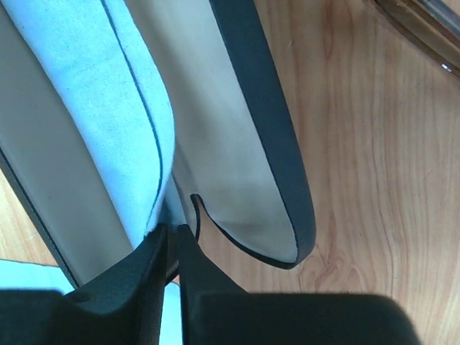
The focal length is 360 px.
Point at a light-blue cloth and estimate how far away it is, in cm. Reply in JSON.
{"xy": [75, 25], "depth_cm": 12.6}
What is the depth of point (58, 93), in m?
0.132
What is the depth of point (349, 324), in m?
0.032
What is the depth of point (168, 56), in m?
0.131
